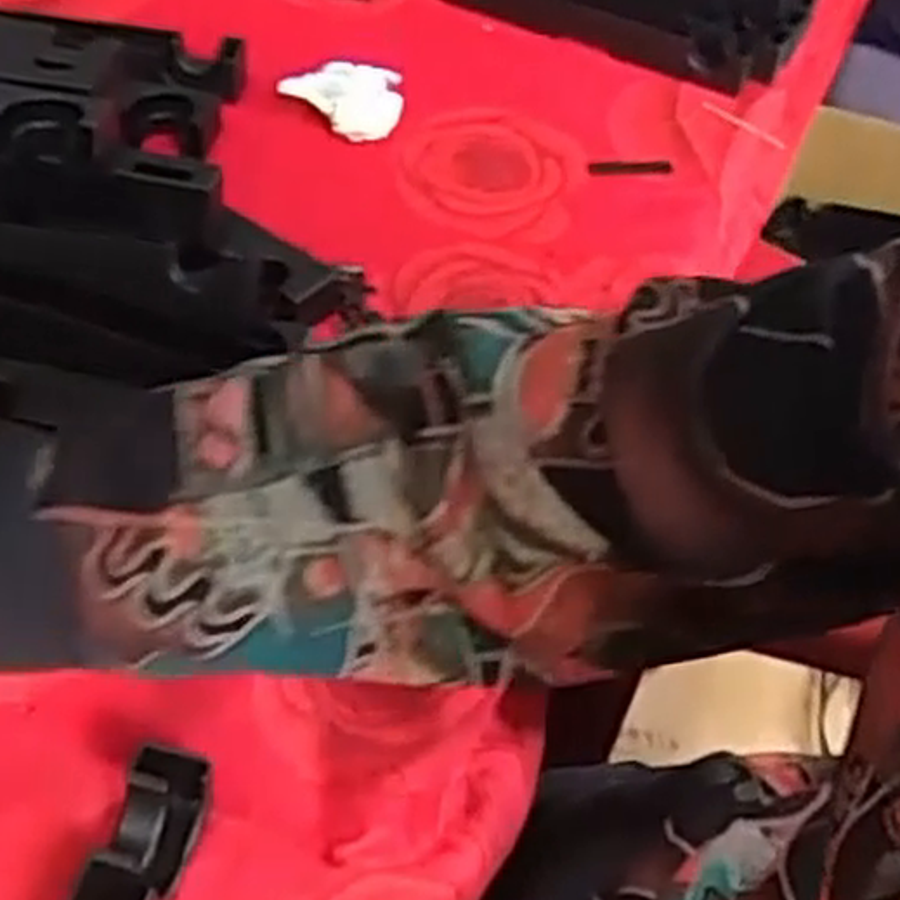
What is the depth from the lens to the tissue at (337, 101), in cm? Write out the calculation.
Opposite edges: (276, 89), (404, 105)
Real size parallel to the image plane ≈ 7.1 cm
Size in pixels = sqrt((404 - 276)^2 + (105 - 89)^2) = 129 px
Focal length ≈ 1320 px
Depth = focal length * real size / size in pixels = 1320 * 7.1 / 129 = 72.7 cm
